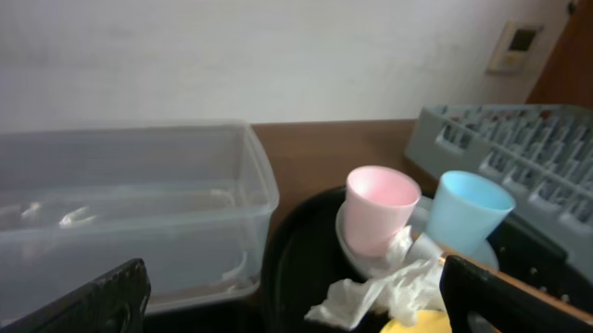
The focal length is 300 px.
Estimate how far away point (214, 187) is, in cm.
42.7
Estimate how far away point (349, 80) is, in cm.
68.5
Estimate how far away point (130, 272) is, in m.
0.086
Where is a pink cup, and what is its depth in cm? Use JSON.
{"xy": [384, 194], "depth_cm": 35.6}
